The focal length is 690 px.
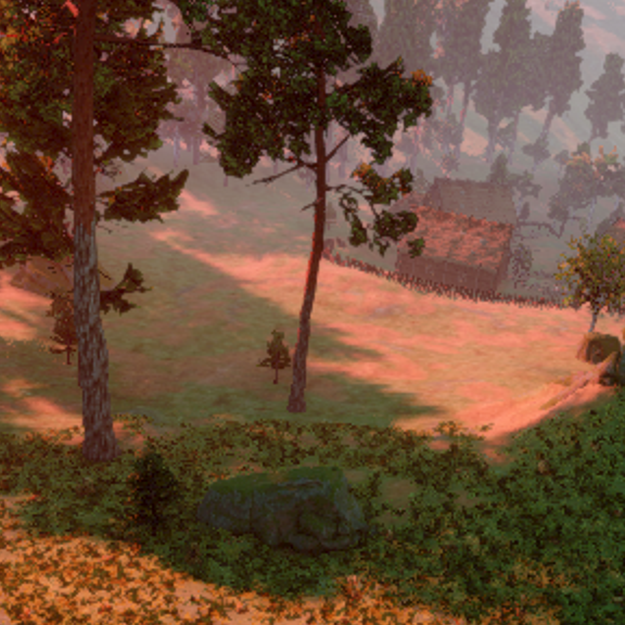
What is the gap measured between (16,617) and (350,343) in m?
40.0

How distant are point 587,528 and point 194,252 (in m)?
61.7

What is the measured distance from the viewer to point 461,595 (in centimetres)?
2127

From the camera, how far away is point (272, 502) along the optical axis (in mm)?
25973

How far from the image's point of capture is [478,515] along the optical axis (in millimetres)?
26143

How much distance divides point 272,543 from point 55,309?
34590 mm

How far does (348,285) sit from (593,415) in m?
41.8

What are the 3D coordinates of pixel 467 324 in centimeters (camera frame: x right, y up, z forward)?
(1527, -135, 6588)

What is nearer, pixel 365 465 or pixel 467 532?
pixel 467 532

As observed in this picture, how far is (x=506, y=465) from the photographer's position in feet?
99.4

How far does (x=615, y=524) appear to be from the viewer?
23.7 meters

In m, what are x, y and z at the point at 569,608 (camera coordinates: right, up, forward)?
(8.09, -9.39, 20.04)

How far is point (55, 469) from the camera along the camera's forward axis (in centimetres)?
3227

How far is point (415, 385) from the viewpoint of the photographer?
4814cm

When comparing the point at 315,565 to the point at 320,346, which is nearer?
the point at 315,565

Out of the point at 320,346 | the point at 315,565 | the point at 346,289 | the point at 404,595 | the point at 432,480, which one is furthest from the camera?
the point at 346,289

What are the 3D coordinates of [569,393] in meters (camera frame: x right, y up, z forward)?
(13.83, -4.42, 35.14)

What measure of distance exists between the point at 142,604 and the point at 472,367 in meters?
36.0

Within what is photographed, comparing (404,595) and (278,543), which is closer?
(404,595)

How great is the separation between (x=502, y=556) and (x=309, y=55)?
23.2 m

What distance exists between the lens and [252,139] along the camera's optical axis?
33048 millimetres

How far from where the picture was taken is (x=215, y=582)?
22459 mm

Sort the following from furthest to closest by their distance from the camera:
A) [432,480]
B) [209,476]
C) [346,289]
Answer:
[346,289], [209,476], [432,480]
